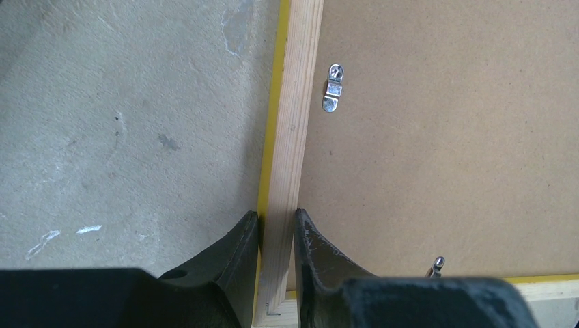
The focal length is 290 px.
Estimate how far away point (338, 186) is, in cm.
16.9
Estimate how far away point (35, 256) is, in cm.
12.9
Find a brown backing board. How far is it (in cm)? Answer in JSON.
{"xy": [441, 169], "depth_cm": 18.8}
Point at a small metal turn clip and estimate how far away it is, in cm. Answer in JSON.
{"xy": [332, 95], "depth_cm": 15.7}
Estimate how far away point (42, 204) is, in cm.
12.6
